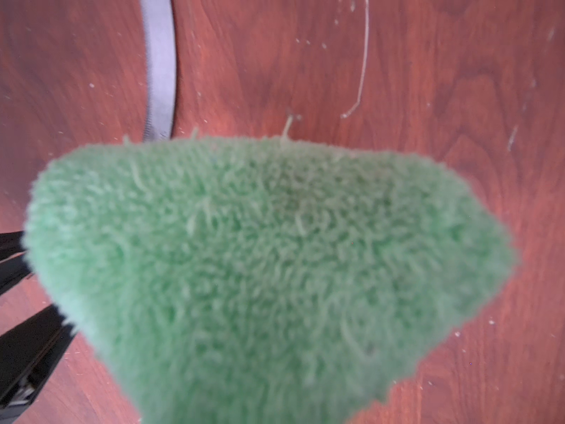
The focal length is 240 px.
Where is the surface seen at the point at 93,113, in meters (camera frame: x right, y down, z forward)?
(-0.108, -0.052, 0.125)

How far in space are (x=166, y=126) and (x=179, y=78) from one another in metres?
0.023

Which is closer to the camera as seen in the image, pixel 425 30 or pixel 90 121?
pixel 425 30

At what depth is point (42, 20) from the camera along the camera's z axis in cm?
11.1

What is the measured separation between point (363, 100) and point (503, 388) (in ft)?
0.614

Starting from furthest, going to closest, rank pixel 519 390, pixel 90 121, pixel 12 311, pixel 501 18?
pixel 12 311, pixel 519 390, pixel 90 121, pixel 501 18

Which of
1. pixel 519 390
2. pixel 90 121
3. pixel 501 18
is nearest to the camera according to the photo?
pixel 501 18

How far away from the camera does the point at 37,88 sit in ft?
0.403

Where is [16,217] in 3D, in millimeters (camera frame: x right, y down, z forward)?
(-194, 4, 156)

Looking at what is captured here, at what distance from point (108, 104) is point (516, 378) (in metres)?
0.282

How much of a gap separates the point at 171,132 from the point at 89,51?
0.056 metres

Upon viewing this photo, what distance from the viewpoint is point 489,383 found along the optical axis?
0.162 m

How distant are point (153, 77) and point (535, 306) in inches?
9.06

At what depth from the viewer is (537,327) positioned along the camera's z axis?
14.5 cm

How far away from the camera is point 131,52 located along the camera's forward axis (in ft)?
0.369

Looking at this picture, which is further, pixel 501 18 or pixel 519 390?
pixel 519 390

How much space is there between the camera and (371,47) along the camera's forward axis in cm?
10.5

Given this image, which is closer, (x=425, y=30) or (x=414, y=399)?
(x=425, y=30)

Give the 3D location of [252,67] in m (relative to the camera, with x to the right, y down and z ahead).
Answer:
(-0.015, -0.064, 0.111)

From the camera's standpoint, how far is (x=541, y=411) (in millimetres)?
165

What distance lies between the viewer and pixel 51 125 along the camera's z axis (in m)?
0.130

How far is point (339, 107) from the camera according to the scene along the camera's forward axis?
0.114 m
